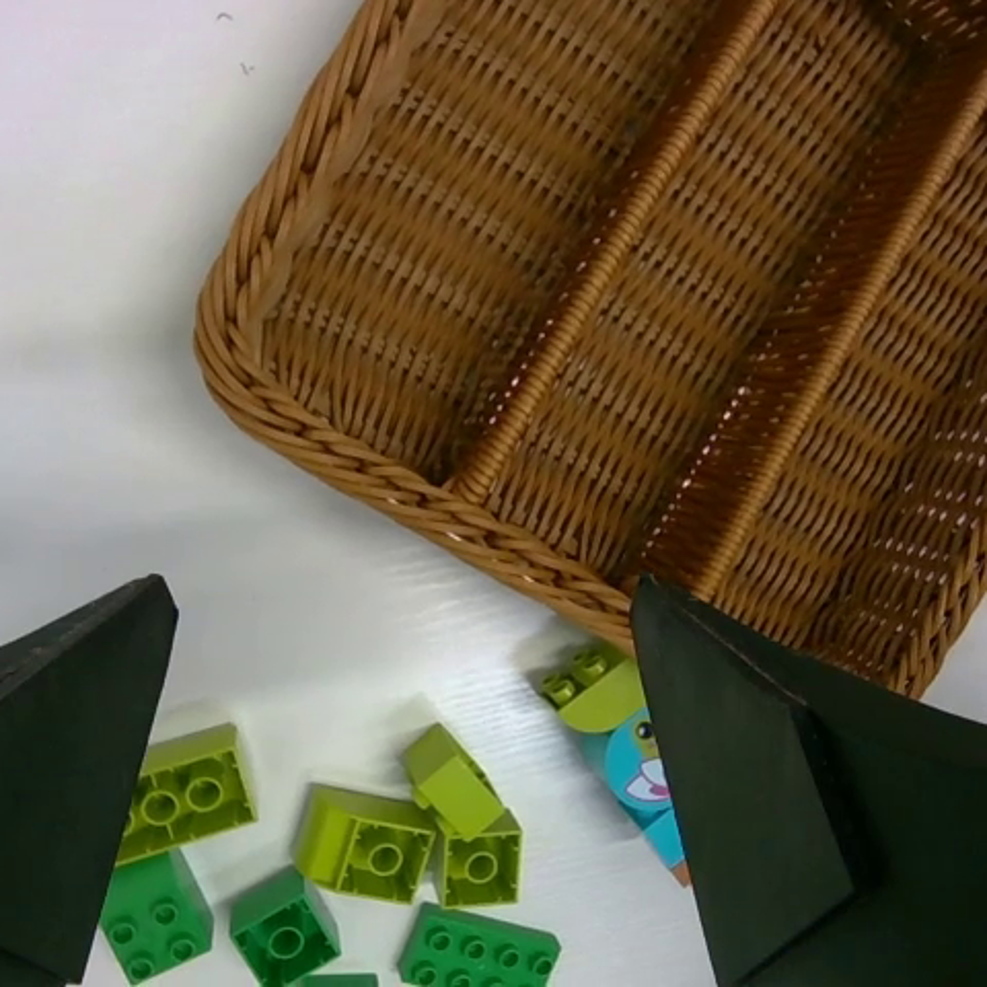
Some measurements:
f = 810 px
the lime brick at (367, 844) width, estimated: 51 mm
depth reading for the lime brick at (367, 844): 311 mm
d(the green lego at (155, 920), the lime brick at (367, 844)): 81 mm
